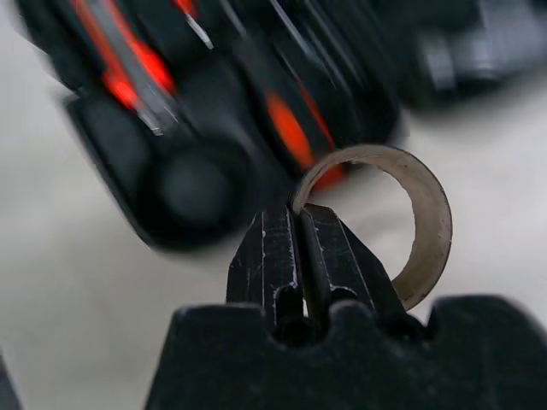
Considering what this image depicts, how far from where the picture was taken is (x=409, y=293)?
0.342 feet

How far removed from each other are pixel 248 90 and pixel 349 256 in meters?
0.119

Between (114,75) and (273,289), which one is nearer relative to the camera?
(273,289)

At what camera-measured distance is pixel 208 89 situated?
168 millimetres

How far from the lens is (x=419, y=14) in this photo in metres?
0.168

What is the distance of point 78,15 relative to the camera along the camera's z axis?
169 mm

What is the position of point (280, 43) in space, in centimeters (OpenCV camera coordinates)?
(0.6, -8.1, 17.1)

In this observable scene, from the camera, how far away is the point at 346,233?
80mm

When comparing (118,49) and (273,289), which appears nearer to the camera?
(273,289)

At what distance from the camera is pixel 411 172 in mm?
123

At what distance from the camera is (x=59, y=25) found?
0.551 ft

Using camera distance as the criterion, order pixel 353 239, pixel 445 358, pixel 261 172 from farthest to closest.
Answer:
pixel 261 172, pixel 353 239, pixel 445 358

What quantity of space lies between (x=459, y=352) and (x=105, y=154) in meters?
0.158

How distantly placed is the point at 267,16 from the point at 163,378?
176 millimetres

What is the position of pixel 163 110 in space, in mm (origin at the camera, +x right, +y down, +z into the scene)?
(-52, -46, 167)

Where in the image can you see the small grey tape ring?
(408, 221)

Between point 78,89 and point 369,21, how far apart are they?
0.147 meters

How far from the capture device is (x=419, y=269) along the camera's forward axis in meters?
0.109
